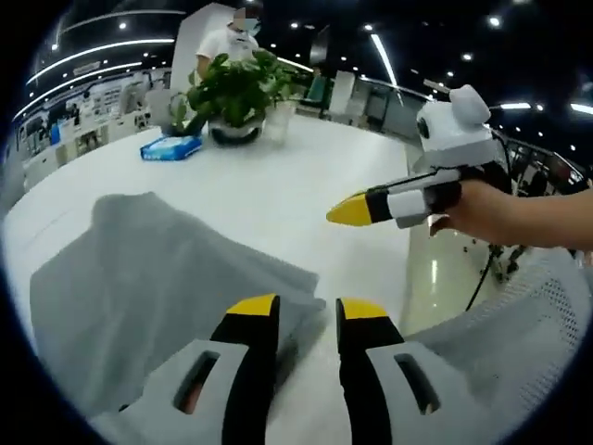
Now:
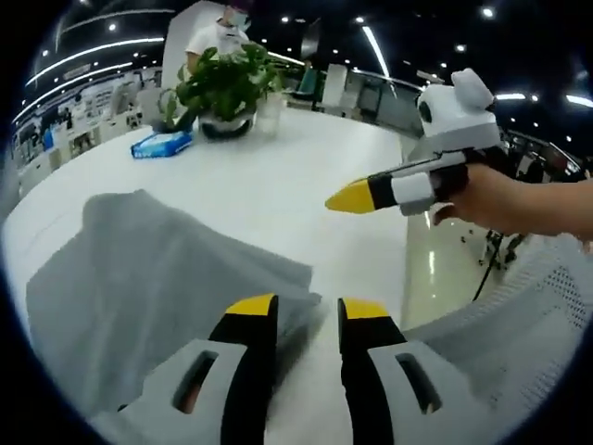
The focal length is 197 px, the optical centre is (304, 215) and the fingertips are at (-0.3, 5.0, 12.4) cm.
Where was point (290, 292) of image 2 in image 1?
[295, 297]
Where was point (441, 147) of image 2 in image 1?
[439, 163]
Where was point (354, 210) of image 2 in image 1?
[352, 223]
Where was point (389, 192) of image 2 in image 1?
[385, 207]
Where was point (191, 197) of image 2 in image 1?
[200, 201]
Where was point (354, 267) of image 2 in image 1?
[355, 274]
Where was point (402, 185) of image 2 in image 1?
[397, 201]
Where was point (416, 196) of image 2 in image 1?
[410, 211]
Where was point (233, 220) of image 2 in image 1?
[240, 226]
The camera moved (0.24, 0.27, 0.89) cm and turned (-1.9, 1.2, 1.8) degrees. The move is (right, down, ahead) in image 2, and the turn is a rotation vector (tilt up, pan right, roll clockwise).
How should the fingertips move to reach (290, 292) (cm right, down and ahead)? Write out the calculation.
Same point in image 1: (295, 297)
Lens distortion: small
With the camera's turn undone = (295, 297) rotated by (1.9, -1.2, -1.8) degrees = (293, 290)
Disparity in x = 293 - 290 = 3 px, too small to triangulate
Estimated depth: about 16.6 cm
Right of the camera: about -1.3 cm
Down from the camera: about 6.9 cm
Offset = (right, down, depth) - fingertips = (-1.3, 6.9, 16.6) - (-0.3, 5.0, 12.4) = (-1.0, 1.9, 4.2) cm
Is that point where the fingertips would close? no
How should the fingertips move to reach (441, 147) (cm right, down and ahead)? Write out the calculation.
Same point in image 1: (439, 163)
Lens distortion: too large to triangulate
Estimated depth: about 13.7 cm
Right of the camera: about 12.3 cm
Down from the camera: about -6.0 cm
Offset = (right, down, depth) - fingertips = (12.3, -6.0, 13.7) - (-0.3, 5.0, 12.4) = (12.6, -11.0, 1.3) cm
Is that point where the fingertips would close? no
